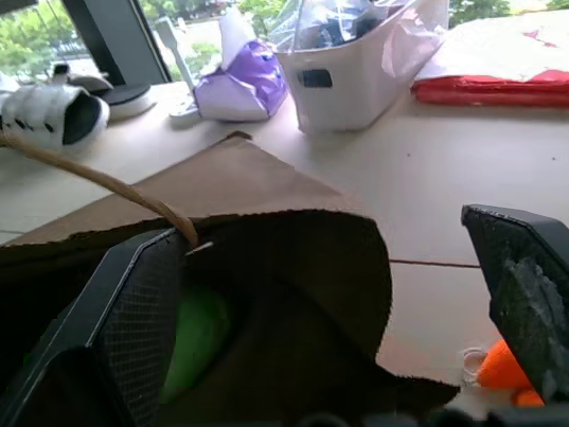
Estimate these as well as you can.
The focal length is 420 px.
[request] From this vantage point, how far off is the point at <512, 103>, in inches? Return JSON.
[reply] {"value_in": 14.9}
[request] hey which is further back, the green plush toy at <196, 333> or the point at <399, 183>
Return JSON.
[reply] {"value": "point at <399, 183>"}
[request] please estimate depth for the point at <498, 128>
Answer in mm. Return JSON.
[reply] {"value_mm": 366}
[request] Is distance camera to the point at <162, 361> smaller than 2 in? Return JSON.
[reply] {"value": false}
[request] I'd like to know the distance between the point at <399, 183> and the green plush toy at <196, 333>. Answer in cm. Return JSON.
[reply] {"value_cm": 20.6}
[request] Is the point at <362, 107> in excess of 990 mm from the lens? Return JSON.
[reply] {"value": false}
